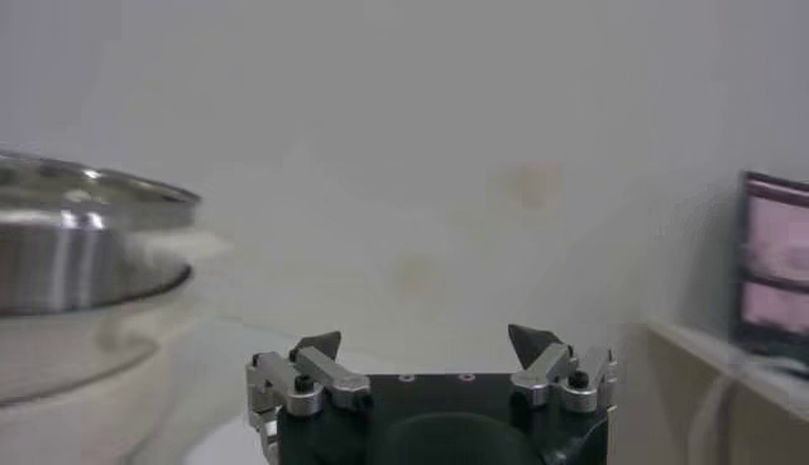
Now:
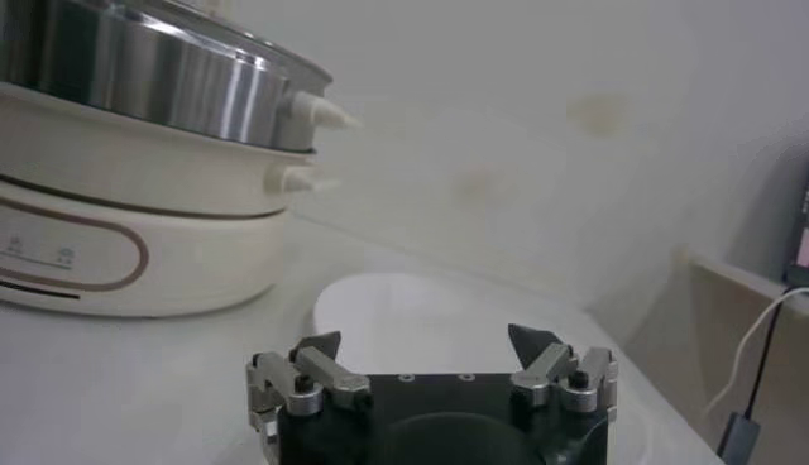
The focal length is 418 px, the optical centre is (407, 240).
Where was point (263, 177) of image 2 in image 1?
[109, 335]
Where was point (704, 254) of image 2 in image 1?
[656, 318]
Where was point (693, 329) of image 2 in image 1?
[658, 398]
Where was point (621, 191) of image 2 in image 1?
[561, 262]
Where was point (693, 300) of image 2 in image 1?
[653, 367]
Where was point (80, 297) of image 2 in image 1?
out of view
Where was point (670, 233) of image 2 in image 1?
[618, 300]
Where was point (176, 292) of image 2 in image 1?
out of view
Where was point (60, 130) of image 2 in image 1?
out of view
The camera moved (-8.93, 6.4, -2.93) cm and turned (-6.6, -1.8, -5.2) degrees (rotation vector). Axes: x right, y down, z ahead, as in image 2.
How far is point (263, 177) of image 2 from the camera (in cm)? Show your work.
Same point in image 1: (109, 335)
Lens distortion: small
With the camera's turn undone = (109, 335) rotated by (6.6, 1.8, 5.2) degrees = (128, 258)
Disparity in x = 128 - 263 = -135 px
Pixels from centre = 128 - 407 = -279 px
Depth = (focal length * move right - pixels from centre * move ahead) / disparity = (418 * (-8.93) - (-279) * (-2.93)) / (-135) = (-3732.74 - 817.47) / (-135) = -4550.21 / (-135) = 33.7 cm
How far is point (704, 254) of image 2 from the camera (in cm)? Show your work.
Same point in image 1: (656, 318)
Lens distortion: small
With the camera's turn undone = (656, 318) rotated by (6.6, 1.8, 5.2) degrees = (663, 293)
Disparity in x = 663 - 704 = -41 px
Pixels from centre = 663 - 407 = 256 px
Depth = (focal length * move right - pixels from centre * move ahead) / disparity = (418 * (-8.93) - 256 * (-2.93)) / (-41) = (-3732.74 - (-750.08)) / (-41) = -2982.66 / (-41) = 72.7 cm
